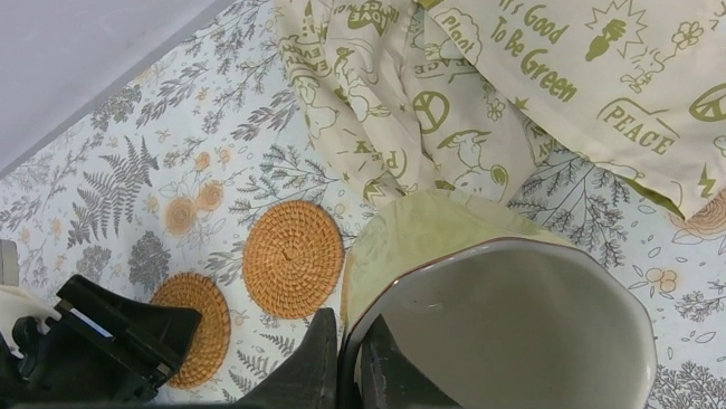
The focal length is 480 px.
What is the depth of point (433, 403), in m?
0.080
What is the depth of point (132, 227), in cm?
50.3
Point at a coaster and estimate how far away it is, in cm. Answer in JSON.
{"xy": [293, 258], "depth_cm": 40.9}
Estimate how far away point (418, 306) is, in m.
0.180
